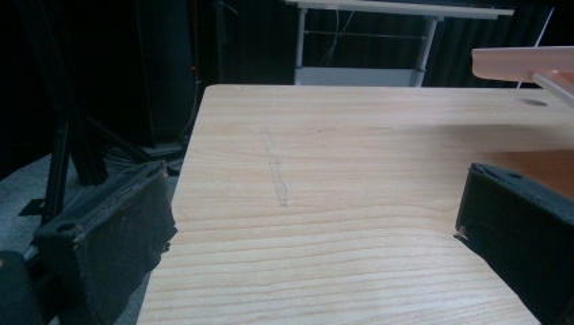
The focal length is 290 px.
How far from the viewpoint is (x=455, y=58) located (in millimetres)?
1571

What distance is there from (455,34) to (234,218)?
172.2cm

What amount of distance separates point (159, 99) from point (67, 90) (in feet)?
1.558

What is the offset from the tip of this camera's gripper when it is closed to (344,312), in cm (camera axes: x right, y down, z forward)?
(2.3, 8.0, 5.7)

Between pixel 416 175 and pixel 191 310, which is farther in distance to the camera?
pixel 416 175

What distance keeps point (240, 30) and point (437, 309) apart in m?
1.338

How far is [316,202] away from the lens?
257mm

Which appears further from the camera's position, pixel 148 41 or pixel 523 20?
pixel 523 20

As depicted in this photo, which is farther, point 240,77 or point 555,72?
point 240,77

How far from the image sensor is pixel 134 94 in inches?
49.99

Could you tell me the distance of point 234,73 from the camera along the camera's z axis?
4.505 ft

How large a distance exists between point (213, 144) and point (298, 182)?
0.115 meters

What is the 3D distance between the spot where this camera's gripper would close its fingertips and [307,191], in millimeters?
159

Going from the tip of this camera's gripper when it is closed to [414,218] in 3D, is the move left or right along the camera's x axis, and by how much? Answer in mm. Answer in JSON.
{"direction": "right", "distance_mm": 98}

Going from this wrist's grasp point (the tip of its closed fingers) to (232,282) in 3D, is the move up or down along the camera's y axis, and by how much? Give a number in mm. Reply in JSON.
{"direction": "down", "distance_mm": 68}

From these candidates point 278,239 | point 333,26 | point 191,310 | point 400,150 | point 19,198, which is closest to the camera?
point 191,310

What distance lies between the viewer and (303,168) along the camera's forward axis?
0.302m

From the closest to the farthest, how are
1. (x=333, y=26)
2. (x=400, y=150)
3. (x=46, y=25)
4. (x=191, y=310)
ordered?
(x=191, y=310) < (x=400, y=150) < (x=46, y=25) < (x=333, y=26)

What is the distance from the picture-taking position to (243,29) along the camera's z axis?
1294 mm

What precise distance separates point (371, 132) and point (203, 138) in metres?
0.214

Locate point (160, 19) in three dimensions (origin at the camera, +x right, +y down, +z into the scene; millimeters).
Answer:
(-508, -578, 1181)

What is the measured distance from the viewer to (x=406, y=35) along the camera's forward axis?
142.5 centimetres

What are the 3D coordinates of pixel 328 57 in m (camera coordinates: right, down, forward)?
(0.206, -0.503, 1.410)

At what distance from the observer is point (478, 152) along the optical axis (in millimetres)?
357

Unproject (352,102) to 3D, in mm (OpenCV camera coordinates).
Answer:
(109, -97, 478)

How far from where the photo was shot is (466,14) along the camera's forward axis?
1.144 meters

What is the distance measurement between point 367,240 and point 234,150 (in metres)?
0.171
